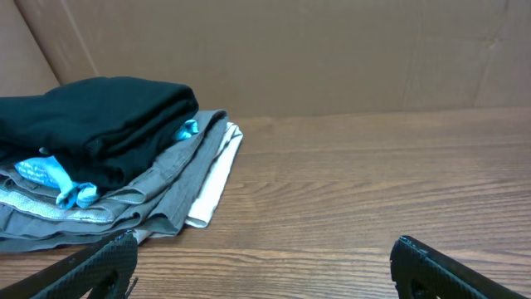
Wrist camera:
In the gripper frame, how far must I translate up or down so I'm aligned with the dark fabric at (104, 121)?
Down: 3.7 cm.
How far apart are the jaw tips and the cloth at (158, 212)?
23.2 cm.
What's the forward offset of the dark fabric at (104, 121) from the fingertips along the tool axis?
22.9 cm.
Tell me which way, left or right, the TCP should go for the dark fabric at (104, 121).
Left.
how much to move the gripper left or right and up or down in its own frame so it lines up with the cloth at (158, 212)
Left: 11.8 cm, down: 11.7 cm.
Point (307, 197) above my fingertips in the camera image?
Yes.
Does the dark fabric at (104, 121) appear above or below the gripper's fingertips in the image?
Above.
